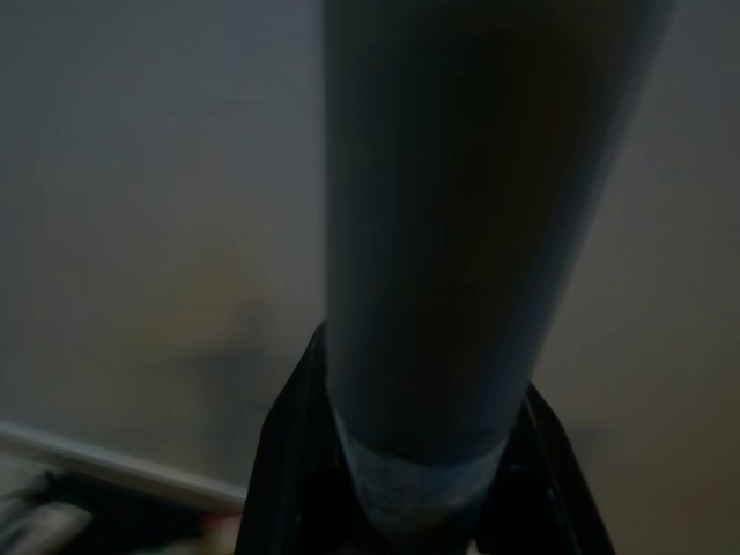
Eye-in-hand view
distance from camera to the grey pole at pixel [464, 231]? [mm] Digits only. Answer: 42
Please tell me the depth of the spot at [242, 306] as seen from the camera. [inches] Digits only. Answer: 14.7
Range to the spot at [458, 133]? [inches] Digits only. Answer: 1.5
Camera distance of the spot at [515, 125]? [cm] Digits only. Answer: 3.7
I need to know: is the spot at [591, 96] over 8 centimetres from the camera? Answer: No
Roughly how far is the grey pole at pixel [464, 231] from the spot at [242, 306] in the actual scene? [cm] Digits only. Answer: 35.1
